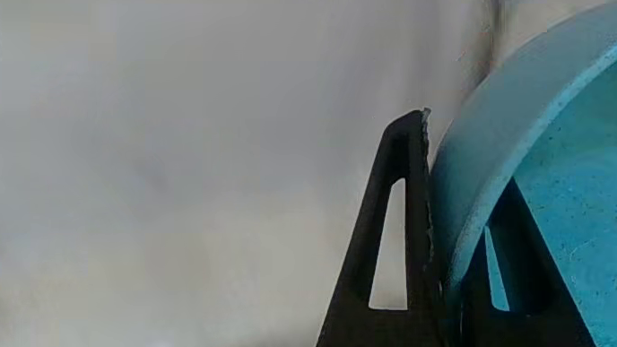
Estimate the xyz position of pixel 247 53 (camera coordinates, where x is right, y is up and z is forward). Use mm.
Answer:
(-44, 89, 439)

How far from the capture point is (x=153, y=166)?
0.47 metres

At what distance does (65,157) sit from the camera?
452mm

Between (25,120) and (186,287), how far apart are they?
0.565 feet

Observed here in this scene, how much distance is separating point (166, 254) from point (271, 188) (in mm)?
99

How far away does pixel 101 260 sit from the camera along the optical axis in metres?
0.48

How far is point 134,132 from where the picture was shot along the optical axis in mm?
455

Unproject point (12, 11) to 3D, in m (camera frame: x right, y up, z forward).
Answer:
(-0.184, 0.102, 0.386)

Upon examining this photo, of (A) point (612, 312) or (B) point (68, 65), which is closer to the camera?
(A) point (612, 312)

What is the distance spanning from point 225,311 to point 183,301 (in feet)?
0.11

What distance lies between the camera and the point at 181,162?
47.5 centimetres

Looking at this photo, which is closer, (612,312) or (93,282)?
(612,312)

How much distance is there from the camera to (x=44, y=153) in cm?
44.7

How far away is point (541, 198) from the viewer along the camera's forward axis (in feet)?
0.48

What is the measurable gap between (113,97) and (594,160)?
14.38 inches

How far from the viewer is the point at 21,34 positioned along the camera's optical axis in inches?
15.59

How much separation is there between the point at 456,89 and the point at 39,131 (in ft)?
1.07

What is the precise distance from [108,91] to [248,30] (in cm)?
10.8

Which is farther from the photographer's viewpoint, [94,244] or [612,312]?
[94,244]

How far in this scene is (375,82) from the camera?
0.48 m

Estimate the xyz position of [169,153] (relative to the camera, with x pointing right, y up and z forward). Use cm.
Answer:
(-10.7, 1.6, 47.1)
